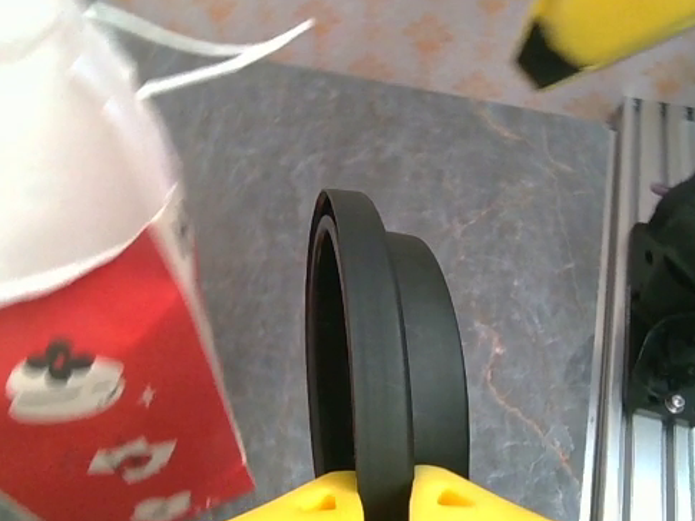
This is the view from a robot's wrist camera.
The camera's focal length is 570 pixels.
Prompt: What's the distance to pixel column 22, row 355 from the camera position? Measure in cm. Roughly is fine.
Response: Approximately 20 centimeters.

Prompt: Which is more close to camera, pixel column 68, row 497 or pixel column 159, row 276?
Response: It's pixel column 159, row 276.

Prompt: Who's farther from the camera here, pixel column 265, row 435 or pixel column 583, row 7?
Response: pixel column 265, row 435

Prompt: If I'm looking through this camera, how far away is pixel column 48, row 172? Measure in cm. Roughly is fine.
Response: I'd estimate 31 centimeters.

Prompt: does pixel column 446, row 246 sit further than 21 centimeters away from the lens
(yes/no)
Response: Yes

